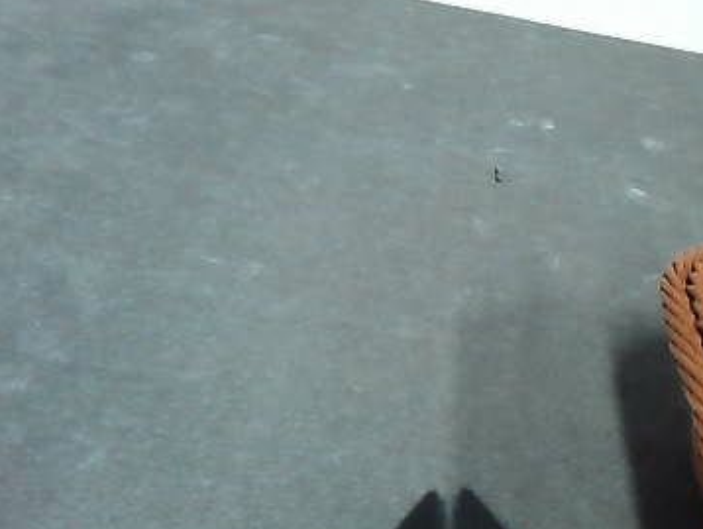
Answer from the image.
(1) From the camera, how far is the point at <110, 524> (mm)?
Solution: 264 millimetres.
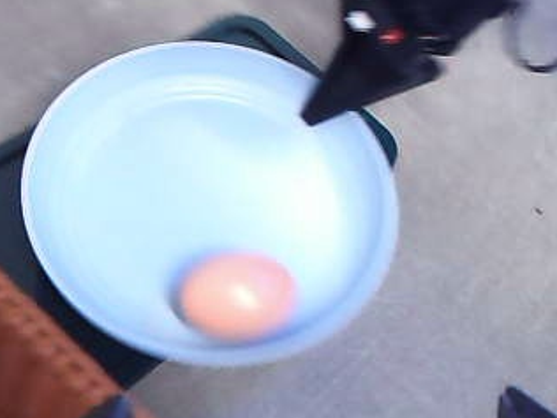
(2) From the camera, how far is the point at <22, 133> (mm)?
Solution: 508 millimetres.
